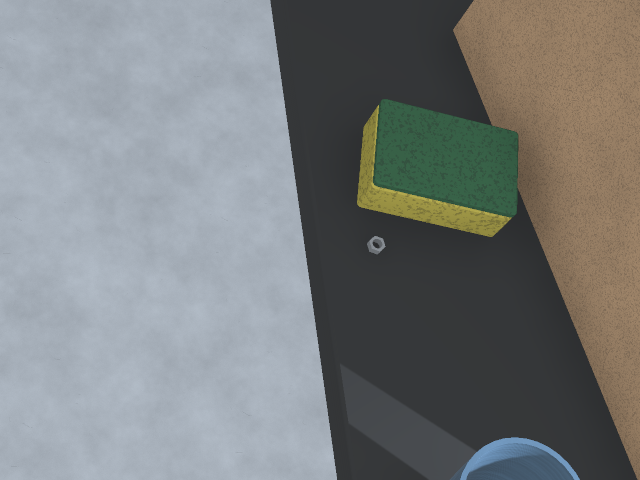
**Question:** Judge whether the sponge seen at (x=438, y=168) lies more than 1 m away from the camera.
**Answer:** no

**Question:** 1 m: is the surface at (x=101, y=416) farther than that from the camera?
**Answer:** yes

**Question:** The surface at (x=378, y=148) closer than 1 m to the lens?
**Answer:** yes

